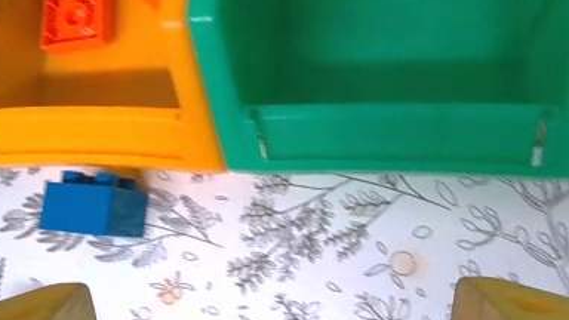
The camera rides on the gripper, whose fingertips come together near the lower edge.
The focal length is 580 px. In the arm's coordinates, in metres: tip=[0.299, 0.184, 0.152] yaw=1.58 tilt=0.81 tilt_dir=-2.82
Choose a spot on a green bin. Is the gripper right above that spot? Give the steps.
Green bin: at (409, 131)
Spot straight below the gripper: (382, 291)
Error right in the image ≈ 0.018 m
Error up in the image ≈ 0.050 m
Image right, in the arm's axes = (cos(yaw), sin(yaw)) = (cos(1.58), sin(1.58)) = (-0.009, 1.000)
Image up, in the arm's axes = (-sin(yaw), cos(yaw)) = (-1.000, -0.009)
Move = error right * image right + error up * image up = 0.018 * (-0.009, 1.000) + 0.050 * (-1.000, -0.009) = (-0.050, 0.018) m
Target = tip + move = (0.299, 0.184) + (-0.050, 0.018) = (0.249, 0.202) m
Length of the move = sqrt((-0.050)^2 + 0.018^2) = 0.053 m
Lined up (within 0.02 m)? 0.053 >= 0.02, so no
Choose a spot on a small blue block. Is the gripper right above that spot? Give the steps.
Small blue block: at (94, 205)
Spot straight below the gripper: (382, 291)
Error right in the image ≈ -0.105 m
Error up in the image ≈ 0.033 m
Image right, in the arm's axes = (cos(yaw), sin(yaw)) = (cos(1.58), sin(1.58)) = (-0.009, 1.000)
Image up, in the arm's axes = (-sin(yaw), cos(yaw)) = (-1.000, -0.009)
Move = error right * image right + error up * image up = -0.105 * (-0.009, 1.000) + 0.033 * (-1.000, -0.009) = (-0.032, -0.105) m
Target = tip + move = (0.299, 0.184) + (-0.032, -0.105) = (0.267, 0.079) m
Length of the move = sqrt((-0.032)^2 + (-0.105)^2) = 0.110 m
Lined up (within 0.02 m)? 0.110 >= 0.02, so no
